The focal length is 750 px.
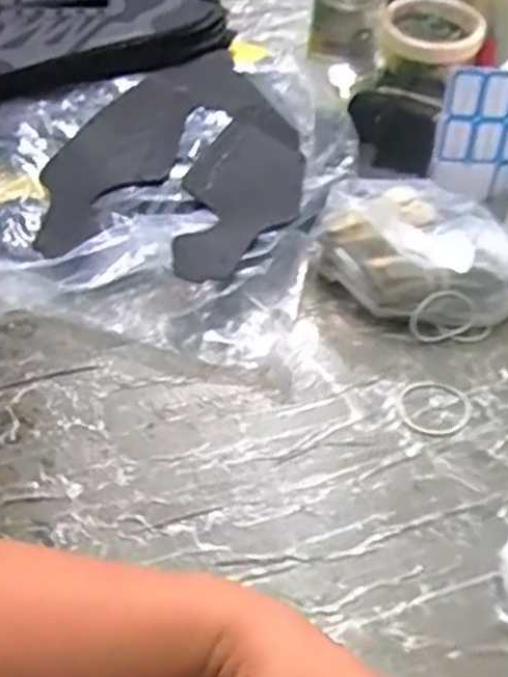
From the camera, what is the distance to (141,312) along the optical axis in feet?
1.823

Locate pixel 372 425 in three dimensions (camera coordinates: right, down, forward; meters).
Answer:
(0.080, 0.059, 0.515)

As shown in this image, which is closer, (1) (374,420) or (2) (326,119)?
(1) (374,420)

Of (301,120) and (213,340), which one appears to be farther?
(301,120)

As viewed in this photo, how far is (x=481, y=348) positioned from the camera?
1.839 ft

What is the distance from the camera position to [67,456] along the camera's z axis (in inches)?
19.30

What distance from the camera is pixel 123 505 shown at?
1.543 ft

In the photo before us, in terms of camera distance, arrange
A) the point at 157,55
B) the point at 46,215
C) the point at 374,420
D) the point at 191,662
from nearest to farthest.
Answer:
the point at 191,662, the point at 374,420, the point at 46,215, the point at 157,55

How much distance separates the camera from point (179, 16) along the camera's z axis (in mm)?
718

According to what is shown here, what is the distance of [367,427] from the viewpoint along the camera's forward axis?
0.513 meters

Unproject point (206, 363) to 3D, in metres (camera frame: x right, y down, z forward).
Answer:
(-0.034, 0.018, 0.540)

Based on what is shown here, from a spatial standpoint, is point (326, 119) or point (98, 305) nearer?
point (98, 305)

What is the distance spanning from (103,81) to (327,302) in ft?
1.017

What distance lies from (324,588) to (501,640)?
10.0 cm

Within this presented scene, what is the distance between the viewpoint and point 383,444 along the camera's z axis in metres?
0.505

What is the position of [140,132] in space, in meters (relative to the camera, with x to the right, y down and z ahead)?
(-0.099, -0.181, 0.648)

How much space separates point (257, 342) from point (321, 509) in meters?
0.135

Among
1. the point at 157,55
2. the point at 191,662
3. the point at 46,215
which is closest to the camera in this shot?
the point at 191,662

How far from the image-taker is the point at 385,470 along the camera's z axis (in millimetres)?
493

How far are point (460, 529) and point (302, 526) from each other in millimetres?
98

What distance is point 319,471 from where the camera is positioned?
1.616ft

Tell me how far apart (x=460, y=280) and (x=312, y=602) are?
0.251 metres

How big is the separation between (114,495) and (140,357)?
109 mm
